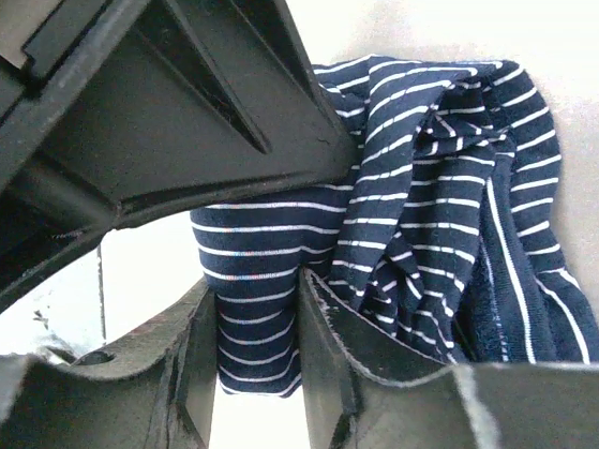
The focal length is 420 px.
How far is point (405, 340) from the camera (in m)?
0.122
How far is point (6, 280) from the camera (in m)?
0.069
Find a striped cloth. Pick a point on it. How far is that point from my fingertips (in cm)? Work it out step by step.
Where the fingertips would meet: pixel (260, 278), depth ≈ 14.9 cm
Striped cloth: pixel (434, 241), depth ≈ 11.9 cm
Ahead = object depth - fingertip depth = 11.9 - 14.9 = -3.0 cm
Right of the fingertips ≈ 5.0 cm
Down from the fingertips ≈ -1.4 cm
Total distance = sqrt(ahead^2 + right^2 + down^2) = sqrt((-3.0)^2 + 5.0^2 + (-1.4)^2) = 6.0 cm
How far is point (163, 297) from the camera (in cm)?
22.6
